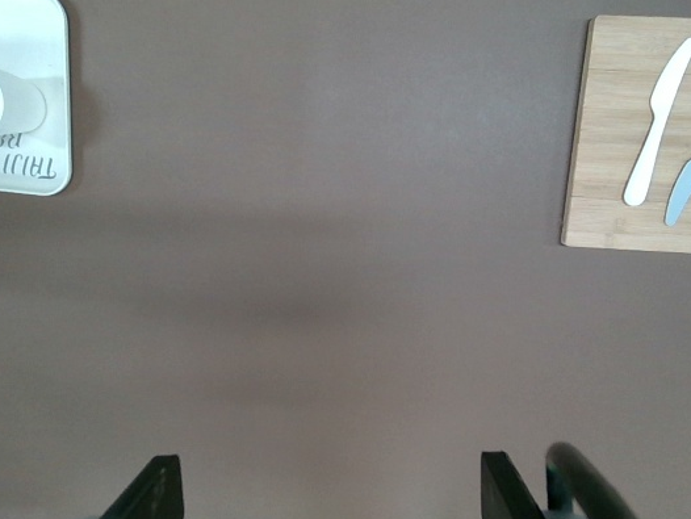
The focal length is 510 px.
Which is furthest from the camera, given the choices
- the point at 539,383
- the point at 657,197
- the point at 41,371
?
the point at 41,371

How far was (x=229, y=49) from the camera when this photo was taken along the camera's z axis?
0.557 meters

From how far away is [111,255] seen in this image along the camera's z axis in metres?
0.612

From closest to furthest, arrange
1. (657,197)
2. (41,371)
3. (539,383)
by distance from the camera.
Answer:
(657,197) < (539,383) < (41,371)

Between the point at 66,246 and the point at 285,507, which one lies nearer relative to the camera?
the point at 66,246

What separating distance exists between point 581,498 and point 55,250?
65.2cm

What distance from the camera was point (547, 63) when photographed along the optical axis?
0.535 m

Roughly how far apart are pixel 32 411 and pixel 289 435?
33.6cm

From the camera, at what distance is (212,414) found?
0.642 meters

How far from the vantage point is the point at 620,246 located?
55.1 centimetres

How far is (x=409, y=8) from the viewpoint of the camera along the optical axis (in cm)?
53.6

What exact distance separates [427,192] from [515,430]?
0.314 meters

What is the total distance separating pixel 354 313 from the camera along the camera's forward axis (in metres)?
0.603

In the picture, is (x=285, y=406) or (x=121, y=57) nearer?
(x=121, y=57)

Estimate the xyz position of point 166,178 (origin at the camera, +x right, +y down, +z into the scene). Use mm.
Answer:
(-204, -93, 589)

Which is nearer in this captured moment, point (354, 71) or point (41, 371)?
point (354, 71)

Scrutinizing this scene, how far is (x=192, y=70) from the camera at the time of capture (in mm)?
565

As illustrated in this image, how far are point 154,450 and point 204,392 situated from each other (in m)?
0.110

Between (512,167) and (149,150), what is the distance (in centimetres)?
40.9

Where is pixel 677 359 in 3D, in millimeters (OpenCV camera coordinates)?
(396, 119, 583)

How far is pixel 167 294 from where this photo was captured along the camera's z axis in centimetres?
61.6

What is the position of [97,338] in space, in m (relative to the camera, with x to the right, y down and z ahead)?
(-0.306, 0.098, 0.634)

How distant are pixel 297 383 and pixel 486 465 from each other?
0.506 m
